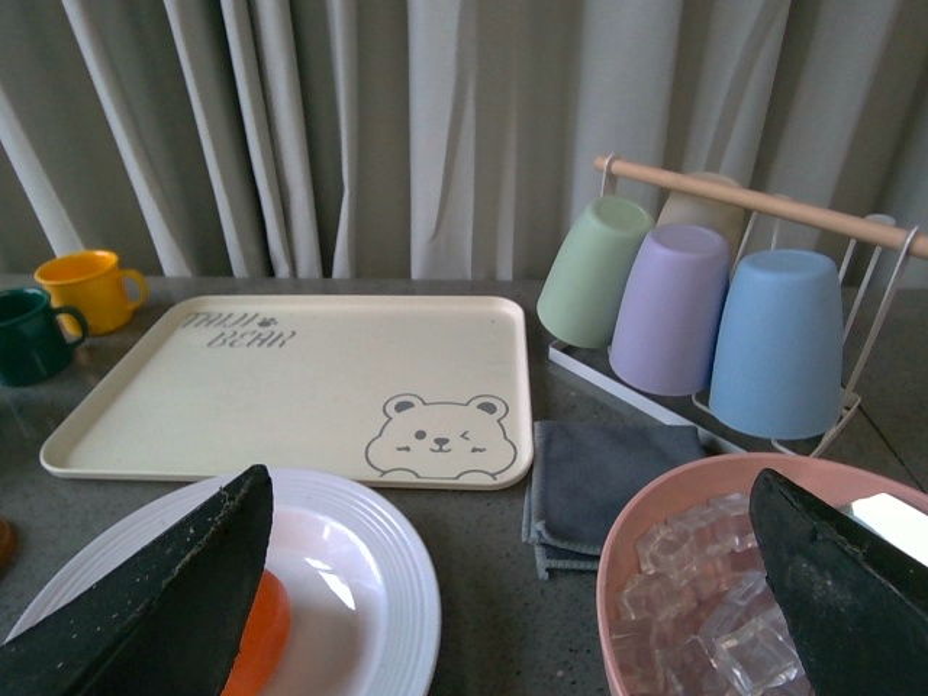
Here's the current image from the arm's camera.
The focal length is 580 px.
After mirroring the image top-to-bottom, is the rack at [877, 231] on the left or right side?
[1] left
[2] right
[2]
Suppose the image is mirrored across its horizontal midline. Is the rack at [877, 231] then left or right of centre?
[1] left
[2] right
[2]
